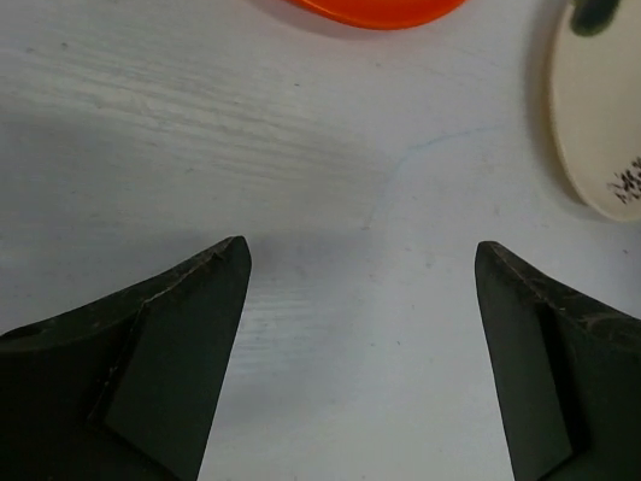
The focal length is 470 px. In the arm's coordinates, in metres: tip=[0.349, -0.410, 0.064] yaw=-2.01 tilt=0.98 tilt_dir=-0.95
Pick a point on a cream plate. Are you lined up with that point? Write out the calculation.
Cream plate: at (628, 76)
Where the gripper would land, going straight down: (297, 232)
Gap right in the picture ≈ 0.215 m
Gap up in the picture ≈ 0.080 m
Picture right, in the arm's axes = (cos(yaw), sin(yaw)) = (cos(-2.01), sin(-2.01)) = (-0.425, -0.905)
Picture up, in the arm's axes = (-sin(yaw), cos(yaw)) = (0.905, -0.425)
Move = gap right × picture right + gap up × picture up = 0.215 × (-0.425, -0.905) + 0.080 × (0.905, -0.425) = (-0.019, -0.229) m
New position = tip + move = (0.349, -0.410) + (-0.019, -0.229) = (0.330, -0.639) m
Distance to move = √((-0.019)² + (-0.229)²) = 0.230 m
Lined up (within 0.02 m)? 0.230 ≥ 0.02, so no
